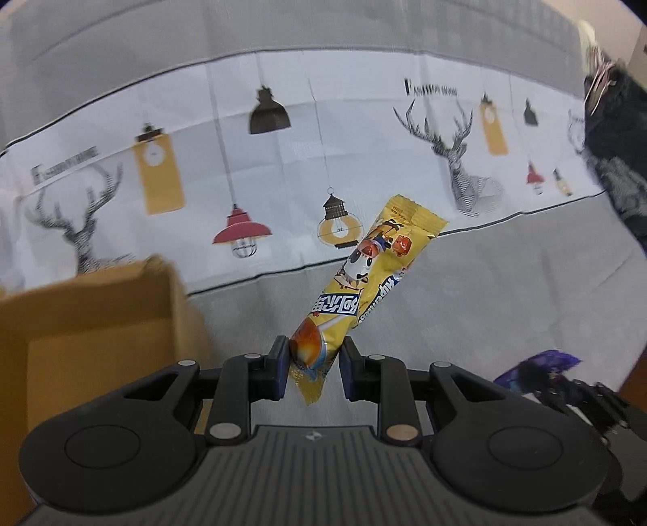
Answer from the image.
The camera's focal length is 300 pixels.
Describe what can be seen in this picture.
A black two-fingered gripper holds a yellow snack packet above a grey and white cloth printed with lamps and deer, with a cardboard box on the left and a purple packet near another dark gripper on the right.
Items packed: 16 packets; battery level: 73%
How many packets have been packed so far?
16 packets
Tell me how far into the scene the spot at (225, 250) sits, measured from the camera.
37.9 centimetres.
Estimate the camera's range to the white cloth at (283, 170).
39.0 centimetres.
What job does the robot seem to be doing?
It seems to be picking up snack packets, perhaps to put them in the cardboard box.
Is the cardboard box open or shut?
Open
